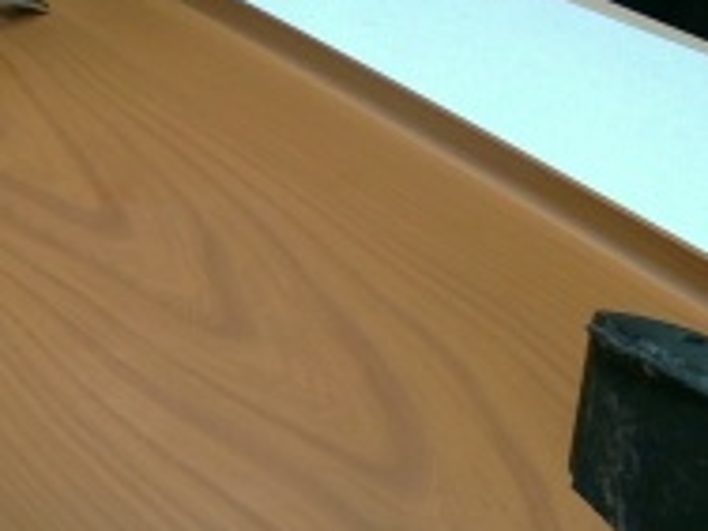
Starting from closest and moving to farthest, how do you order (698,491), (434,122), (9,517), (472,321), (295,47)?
(698,491) → (9,517) → (472,321) → (434,122) → (295,47)

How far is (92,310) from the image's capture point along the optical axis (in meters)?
0.201

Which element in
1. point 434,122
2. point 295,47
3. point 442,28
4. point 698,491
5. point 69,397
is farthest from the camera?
point 442,28

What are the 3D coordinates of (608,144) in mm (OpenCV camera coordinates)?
(97, -47, 350)

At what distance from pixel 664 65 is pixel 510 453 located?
29.4 cm

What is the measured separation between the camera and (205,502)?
0.166 m

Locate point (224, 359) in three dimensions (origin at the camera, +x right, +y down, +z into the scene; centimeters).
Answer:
(-3.2, 2.3, 19.9)

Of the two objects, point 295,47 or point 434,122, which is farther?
point 295,47

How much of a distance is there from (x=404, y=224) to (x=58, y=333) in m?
0.119

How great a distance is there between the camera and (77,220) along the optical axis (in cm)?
22.8

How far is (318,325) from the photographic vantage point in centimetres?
21.9

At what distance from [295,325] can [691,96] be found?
0.272 metres

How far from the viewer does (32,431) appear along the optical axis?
167 millimetres

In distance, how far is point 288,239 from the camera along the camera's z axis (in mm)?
246

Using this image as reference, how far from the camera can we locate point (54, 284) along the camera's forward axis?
0.204m

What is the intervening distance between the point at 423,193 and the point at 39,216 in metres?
0.128

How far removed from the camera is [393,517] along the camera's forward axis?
0.579ft

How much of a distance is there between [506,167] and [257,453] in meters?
0.161

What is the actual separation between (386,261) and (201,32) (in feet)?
0.520

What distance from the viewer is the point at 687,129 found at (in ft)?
1.245

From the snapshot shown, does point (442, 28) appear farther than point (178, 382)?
Yes

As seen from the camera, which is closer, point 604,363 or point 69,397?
point 604,363

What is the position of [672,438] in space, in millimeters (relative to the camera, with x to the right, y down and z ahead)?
(32, 18, 91)
